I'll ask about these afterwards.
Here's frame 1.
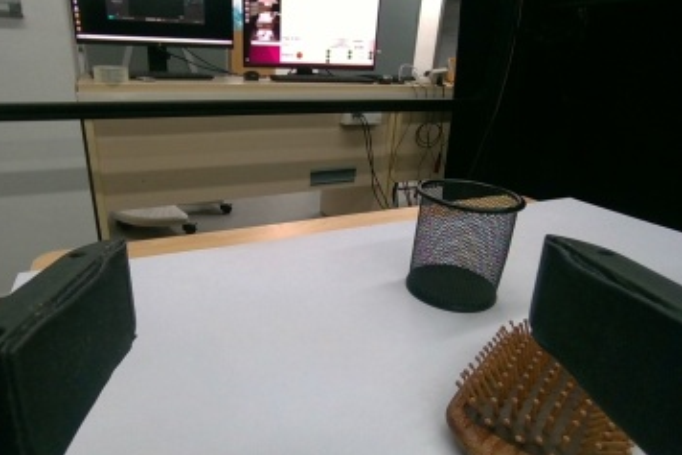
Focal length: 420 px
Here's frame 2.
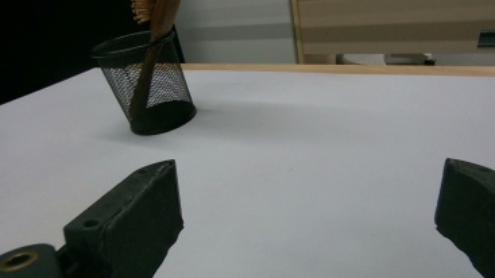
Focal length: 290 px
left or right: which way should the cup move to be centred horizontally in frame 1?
Left
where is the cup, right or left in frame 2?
Left
